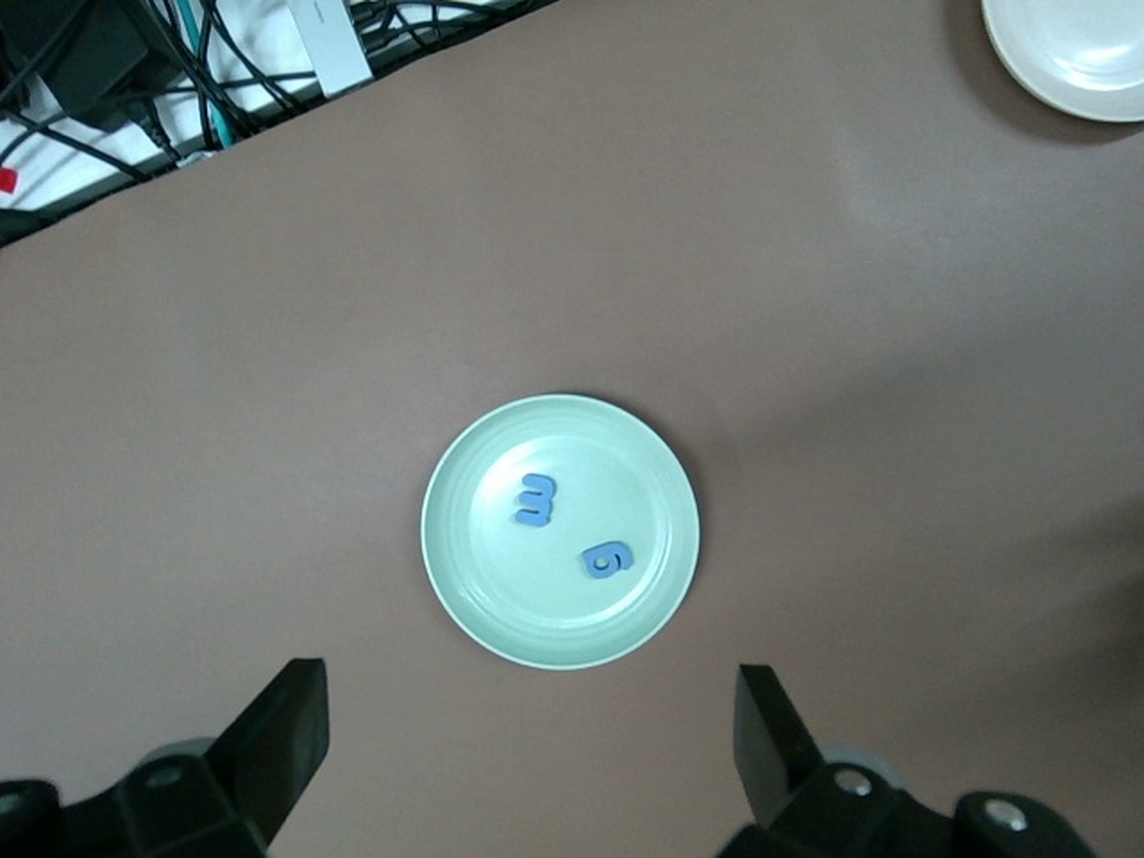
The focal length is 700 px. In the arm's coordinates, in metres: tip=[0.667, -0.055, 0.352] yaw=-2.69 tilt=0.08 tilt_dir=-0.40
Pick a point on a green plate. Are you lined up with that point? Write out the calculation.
Green plate: pixel (562, 517)
Spot straight below the gripper: (589, 506)
Gap right in the image ≈ -0.020 m
Gap up in the image ≈ -0.007 m
Image right, in the arm's axes = (cos(yaw), sin(yaw)) = (cos(-2.69), sin(-2.69)) = (-0.900, -0.436)
Image up, in the arm's axes = (-sin(yaw), cos(yaw)) = (0.436, -0.900)
Move = gap right × image right + gap up × image up = -0.020 × (-0.900, -0.436) + (-0.007) × (0.436, -0.900) = (0.015, 0.015) m
Target = tip + move = (0.667, -0.055) + (0.015, 0.015) = (0.682, -0.040) m
Distance to move = √(0.015² + 0.015²) = 0.021 m
Lined up (within 0.02 m)? 0.021 ≥ 0.02, so no
